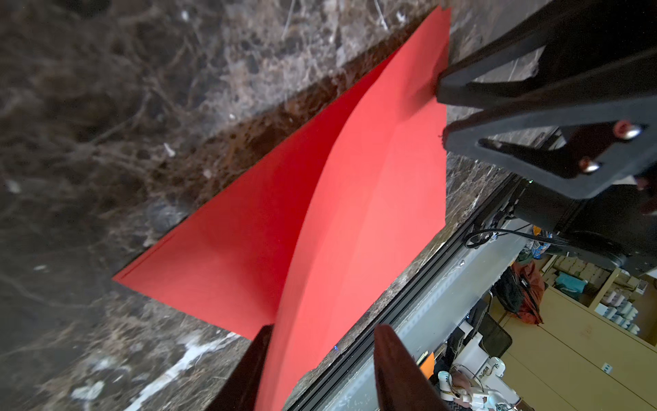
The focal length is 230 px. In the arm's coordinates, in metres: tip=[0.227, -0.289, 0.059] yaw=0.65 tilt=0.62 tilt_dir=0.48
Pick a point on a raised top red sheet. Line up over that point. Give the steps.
Raised top red sheet: at (373, 213)
Going straight down, the gripper lands at: (278, 263)
Gap right in the picture ≈ 0.076 m
Gap up in the picture ≈ 0.000 m
Picture right, in the arm's axes = (cos(yaw), sin(yaw)) = (cos(0.65), sin(0.65)) = (0.796, 0.605)
Picture up, in the arm's axes = (-sin(yaw), cos(yaw)) = (-0.605, 0.796)
Move = gap right × picture right + gap up × picture up = 0.076 × (0.796, 0.605) + 0.000 × (-0.605, 0.796) = (0.060, 0.046) m
Goal = tip + move = (0.227, -0.289) + (0.060, 0.046) = (0.287, -0.243) m
Distance to move = √(0.060² + 0.046²) = 0.076 m
Lined up to begin with (within 0.02 m)? 0.076 ≥ 0.02, so no
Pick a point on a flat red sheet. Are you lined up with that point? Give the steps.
Flat red sheet: at (220, 248)
Going straight down, the gripper lands at: (278, 263)
Gap right in the picture ≈ -0.025 m
Gap up in the picture ≈ 0.023 m
Picture right, in the arm's axes = (cos(yaw), sin(yaw)) = (cos(0.65), sin(0.65)) = (0.796, 0.605)
Picture up, in the arm's axes = (-sin(yaw), cos(yaw)) = (-0.605, 0.796)
Move = gap right × picture right + gap up × picture up = -0.025 × (0.796, 0.605) + 0.023 × (-0.605, 0.796) = (-0.034, 0.003) m
Goal = tip + move = (0.227, -0.289) + (-0.034, 0.003) = (0.193, -0.286) m
Distance to move = √((-0.034)² + 0.003²) = 0.034 m
Lined up (within 0.02 m)? 0.034 ≥ 0.02, so no
